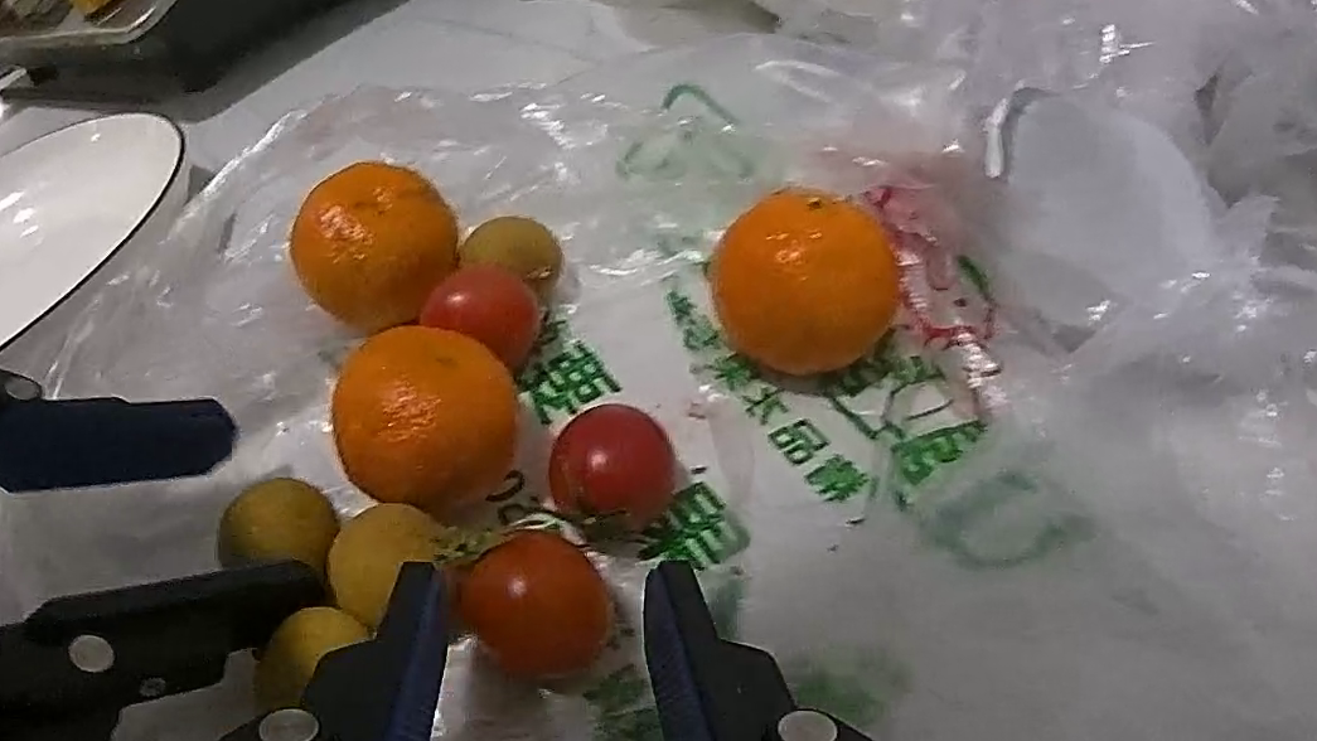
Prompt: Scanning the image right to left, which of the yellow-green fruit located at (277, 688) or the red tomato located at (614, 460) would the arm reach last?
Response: the yellow-green fruit

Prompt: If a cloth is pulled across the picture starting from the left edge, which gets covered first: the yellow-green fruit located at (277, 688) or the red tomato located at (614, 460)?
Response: the yellow-green fruit

